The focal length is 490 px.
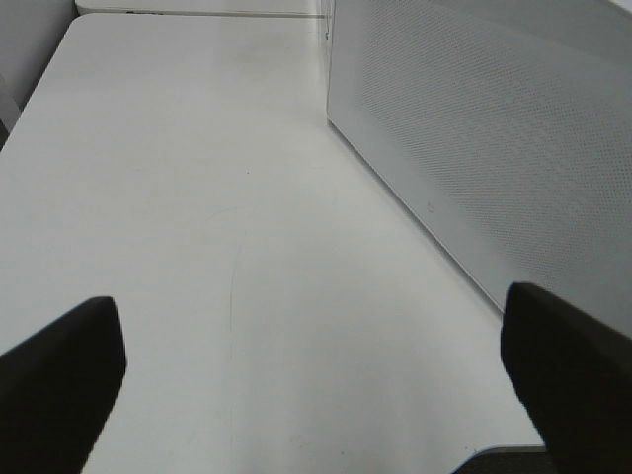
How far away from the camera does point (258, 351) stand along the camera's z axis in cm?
37.5

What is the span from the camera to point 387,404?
0.35 metres

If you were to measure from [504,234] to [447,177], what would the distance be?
6.6cm

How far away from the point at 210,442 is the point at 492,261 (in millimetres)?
246

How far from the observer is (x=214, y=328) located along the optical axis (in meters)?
0.39

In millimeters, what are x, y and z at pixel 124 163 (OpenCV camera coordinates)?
(-195, -54, 506)

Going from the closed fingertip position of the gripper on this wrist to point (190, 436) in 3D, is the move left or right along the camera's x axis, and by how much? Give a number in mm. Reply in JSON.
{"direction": "left", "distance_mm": 84}

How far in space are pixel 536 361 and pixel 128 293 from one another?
1.185 feet

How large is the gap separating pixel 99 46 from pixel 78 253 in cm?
34.0

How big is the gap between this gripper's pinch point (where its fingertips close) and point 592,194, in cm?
23.3

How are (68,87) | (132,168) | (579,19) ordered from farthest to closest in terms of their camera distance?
(68,87), (132,168), (579,19)

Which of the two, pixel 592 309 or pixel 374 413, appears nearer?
pixel 592 309

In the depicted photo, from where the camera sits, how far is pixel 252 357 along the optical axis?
14.63 inches

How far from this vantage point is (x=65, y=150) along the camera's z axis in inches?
20.32

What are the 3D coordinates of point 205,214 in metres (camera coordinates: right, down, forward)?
(-0.103, -0.001, 0.463)

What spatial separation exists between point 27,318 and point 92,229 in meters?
0.09

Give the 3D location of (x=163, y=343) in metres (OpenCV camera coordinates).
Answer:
(-0.116, 0.098, 0.377)

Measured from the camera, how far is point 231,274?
42.0 cm

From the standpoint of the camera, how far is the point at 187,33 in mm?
672

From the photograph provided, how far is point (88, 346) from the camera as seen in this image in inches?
4.10

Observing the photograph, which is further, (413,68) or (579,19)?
(413,68)

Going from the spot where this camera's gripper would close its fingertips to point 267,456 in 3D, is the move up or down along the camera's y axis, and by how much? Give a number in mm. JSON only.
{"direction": "down", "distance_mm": 129}

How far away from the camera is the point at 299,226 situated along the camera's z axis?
0.46 m

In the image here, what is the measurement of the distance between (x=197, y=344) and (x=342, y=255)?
0.473ft

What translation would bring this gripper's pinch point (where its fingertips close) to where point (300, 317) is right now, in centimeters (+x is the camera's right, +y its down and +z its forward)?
(-1.1, 5.1, 27.4)

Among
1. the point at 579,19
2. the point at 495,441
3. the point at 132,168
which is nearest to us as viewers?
the point at 579,19

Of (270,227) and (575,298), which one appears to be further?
(270,227)
